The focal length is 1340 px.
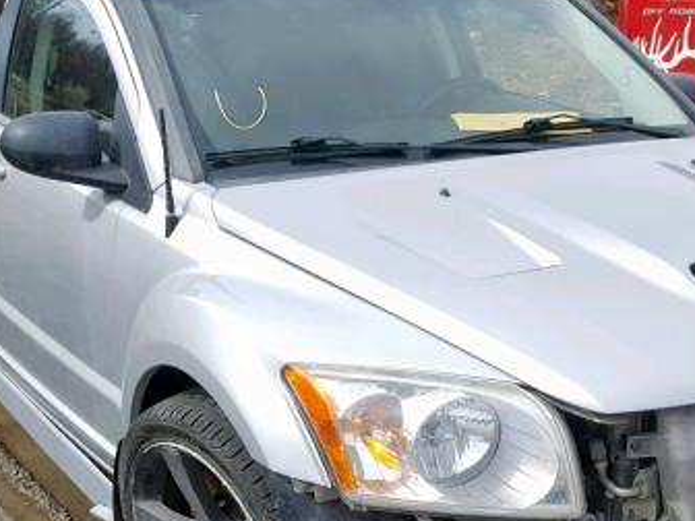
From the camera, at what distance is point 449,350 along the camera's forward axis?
8.86 feet

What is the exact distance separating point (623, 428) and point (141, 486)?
137 cm

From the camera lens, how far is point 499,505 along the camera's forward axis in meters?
2.58

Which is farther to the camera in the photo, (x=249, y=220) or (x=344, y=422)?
(x=249, y=220)

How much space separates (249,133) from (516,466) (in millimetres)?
1353

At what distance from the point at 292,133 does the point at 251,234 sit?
1.74 ft

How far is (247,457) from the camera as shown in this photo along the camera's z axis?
295 centimetres

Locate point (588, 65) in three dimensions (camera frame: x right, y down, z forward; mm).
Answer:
(762, -617, 4241)

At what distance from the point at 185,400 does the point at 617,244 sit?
1078 mm

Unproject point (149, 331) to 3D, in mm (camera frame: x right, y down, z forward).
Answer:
(-478, 174, 3273)

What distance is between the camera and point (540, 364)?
2599 mm

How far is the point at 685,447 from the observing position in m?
2.58

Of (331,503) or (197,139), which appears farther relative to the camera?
(197,139)

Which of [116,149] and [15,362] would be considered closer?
[116,149]

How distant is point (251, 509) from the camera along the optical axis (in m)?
2.94

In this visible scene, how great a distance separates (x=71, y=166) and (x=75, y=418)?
857 millimetres

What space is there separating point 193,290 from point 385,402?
68cm

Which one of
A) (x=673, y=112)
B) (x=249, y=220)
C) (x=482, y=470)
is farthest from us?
(x=673, y=112)

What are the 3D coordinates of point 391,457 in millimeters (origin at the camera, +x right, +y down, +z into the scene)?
(88, 392, 2636)

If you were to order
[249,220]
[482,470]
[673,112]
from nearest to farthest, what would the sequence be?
[482,470]
[249,220]
[673,112]

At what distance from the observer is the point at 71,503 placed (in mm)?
4498

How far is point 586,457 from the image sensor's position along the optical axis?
2.66 m

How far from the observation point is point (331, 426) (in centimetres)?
269
